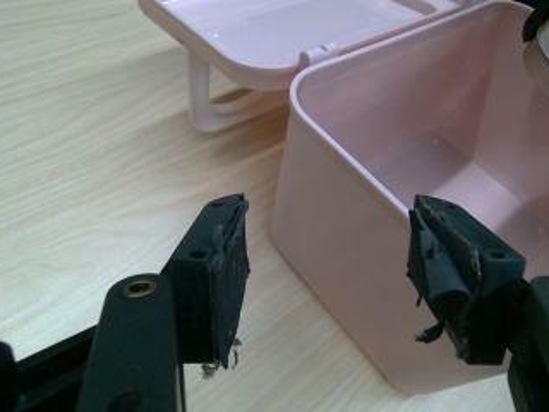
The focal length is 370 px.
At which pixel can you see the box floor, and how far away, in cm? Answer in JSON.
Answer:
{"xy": [457, 181], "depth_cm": 31.9}

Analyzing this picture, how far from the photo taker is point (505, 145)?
0.302 m

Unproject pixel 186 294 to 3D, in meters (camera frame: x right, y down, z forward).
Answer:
(-0.017, 0.017, 0.075)

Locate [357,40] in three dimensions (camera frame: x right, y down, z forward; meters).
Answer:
(0.045, -0.090, 0.199)

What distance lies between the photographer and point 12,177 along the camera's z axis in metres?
0.272

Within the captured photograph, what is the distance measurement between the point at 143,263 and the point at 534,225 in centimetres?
31.0

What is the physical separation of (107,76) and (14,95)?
0.236 ft

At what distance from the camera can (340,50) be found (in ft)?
0.618

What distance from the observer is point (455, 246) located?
0.081 metres

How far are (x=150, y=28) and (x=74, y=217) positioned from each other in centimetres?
23.0

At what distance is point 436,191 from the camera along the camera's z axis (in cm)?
30.9

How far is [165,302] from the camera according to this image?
0.067m

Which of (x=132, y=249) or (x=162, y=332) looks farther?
(x=132, y=249)

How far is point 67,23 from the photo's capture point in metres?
0.377

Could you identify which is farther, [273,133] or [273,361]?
[273,133]

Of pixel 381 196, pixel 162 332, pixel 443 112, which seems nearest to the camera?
pixel 162 332

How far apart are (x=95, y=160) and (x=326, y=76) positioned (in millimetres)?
192

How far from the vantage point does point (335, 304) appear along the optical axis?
225mm
